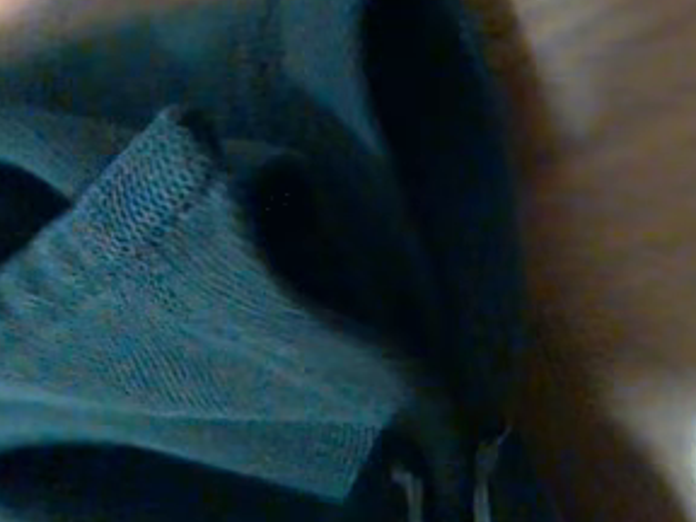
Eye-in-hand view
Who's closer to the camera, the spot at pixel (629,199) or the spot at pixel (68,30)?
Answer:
spot at pixel (629,199)
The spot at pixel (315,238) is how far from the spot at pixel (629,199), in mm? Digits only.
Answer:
39
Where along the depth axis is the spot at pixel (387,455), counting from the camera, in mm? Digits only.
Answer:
85
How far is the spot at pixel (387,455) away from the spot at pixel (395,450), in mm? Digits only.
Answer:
2
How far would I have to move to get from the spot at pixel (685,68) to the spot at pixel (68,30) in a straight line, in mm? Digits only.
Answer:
92
